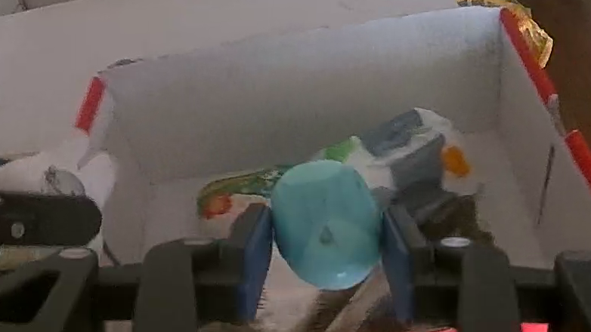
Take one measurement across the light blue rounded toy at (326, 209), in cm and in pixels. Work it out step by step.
True size: about 3.4 cm
Edge pixels: (326, 160), (326, 289)
Size in pixels = 289 - 160 = 129 px
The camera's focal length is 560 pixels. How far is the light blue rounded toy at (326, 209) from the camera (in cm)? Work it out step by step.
Distance from the camera = focal length * true size / size in pixels = 560 * 3.4 / 129 = 14.8 cm
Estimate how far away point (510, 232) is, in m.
0.343
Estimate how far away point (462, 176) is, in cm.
35.6
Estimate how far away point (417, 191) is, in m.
0.335
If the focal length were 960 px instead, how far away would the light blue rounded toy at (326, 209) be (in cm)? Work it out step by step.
Distance from the camera = focal length * true size / size in pixels = 960 * 3.4 / 129 = 25.3 cm
